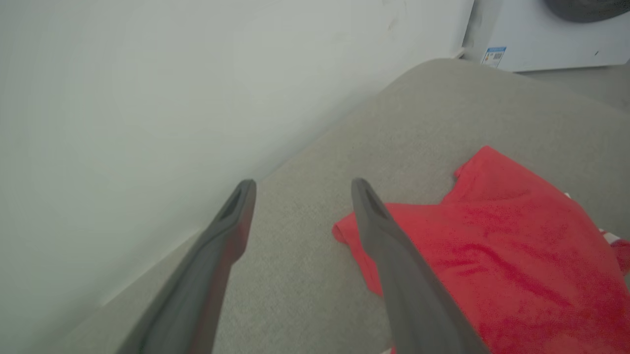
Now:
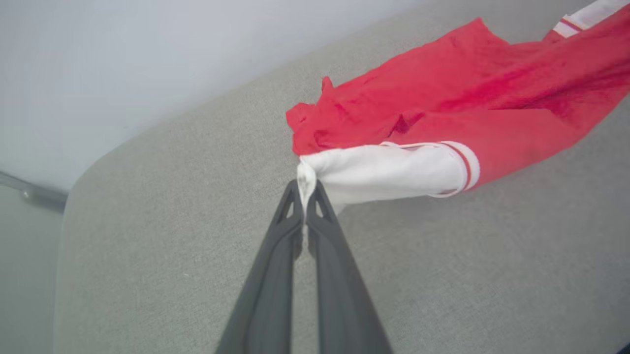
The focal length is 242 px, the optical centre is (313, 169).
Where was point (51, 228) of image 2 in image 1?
out of view
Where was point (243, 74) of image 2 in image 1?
[142, 244]
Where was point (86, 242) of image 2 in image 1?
out of view
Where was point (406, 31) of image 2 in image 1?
[306, 189]
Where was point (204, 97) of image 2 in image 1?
[96, 282]
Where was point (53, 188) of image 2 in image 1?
out of view
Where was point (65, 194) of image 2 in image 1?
out of view
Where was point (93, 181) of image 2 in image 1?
out of view
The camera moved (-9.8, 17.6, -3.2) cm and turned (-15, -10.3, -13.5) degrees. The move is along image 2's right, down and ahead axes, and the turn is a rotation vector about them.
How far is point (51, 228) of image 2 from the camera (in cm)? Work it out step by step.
Match in image 1: out of view, so can't triangulate
Estimated depth ≈ 59.0 cm
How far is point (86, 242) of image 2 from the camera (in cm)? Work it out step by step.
Match in image 1: out of view, so can't triangulate
Estimated depth ≈ 31.8 cm
